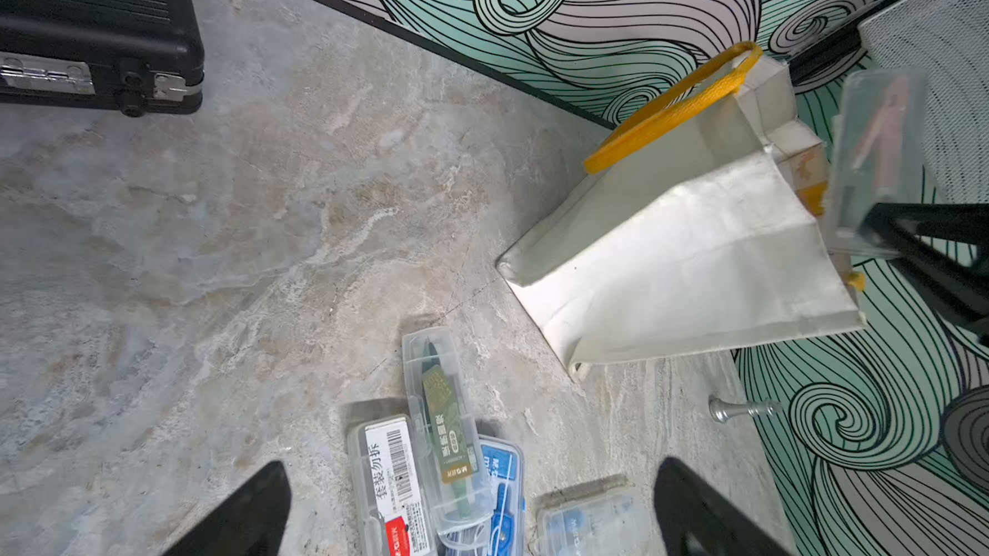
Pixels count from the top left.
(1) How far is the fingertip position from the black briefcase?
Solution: 28.3 cm.
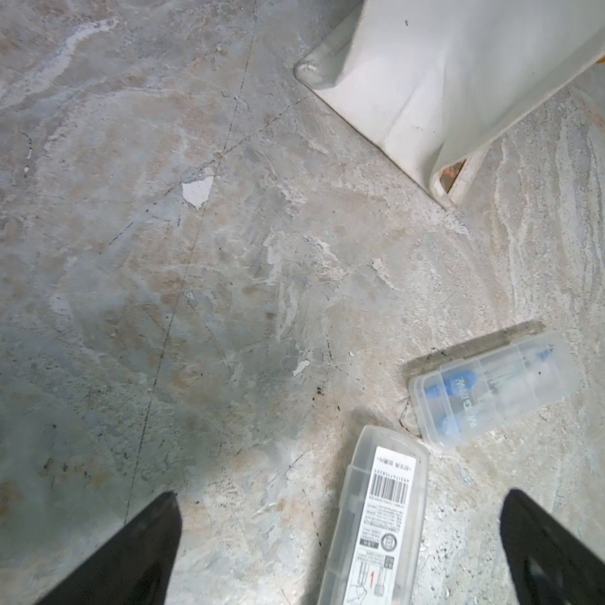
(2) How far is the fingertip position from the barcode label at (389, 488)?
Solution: 9.1 cm.
